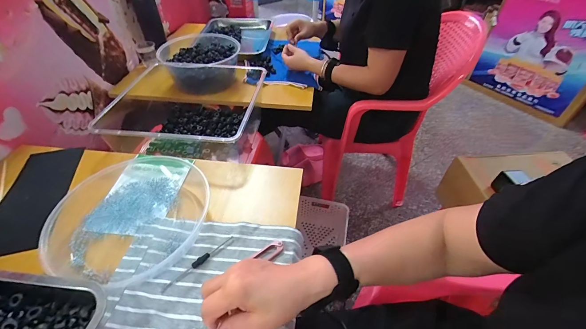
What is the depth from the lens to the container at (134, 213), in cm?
46.2
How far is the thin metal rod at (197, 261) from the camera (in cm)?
40.1
